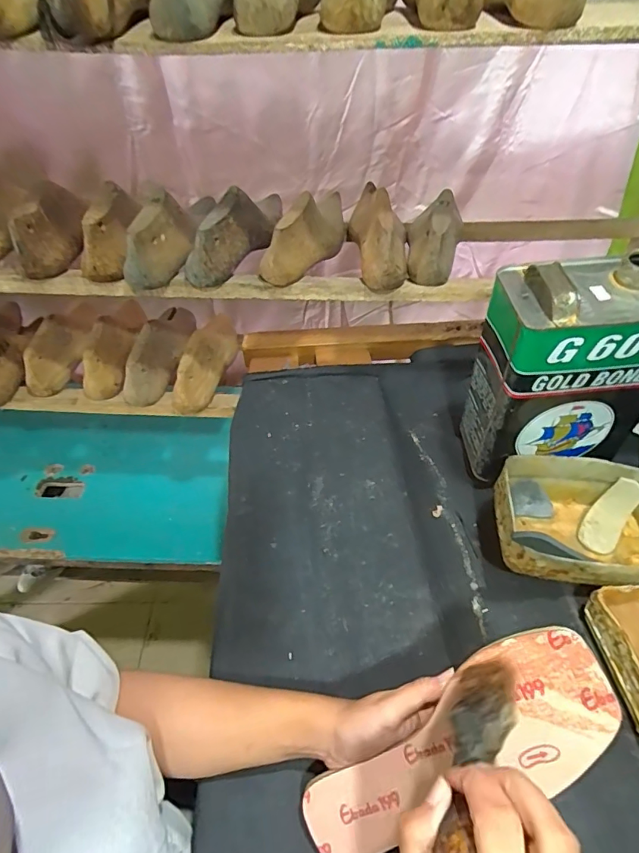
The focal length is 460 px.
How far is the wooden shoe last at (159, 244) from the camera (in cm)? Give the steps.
Opposite edges: (182, 208), (129, 285)
Actual size: about 11.0 cm
Apparent size = sqrt((182 - 129)^2 + (285 - 208)^2) = 93 px
Distance from the camera = focal length * actual size / apparent size = 460 * 11.0 / 93 = 54.4 cm
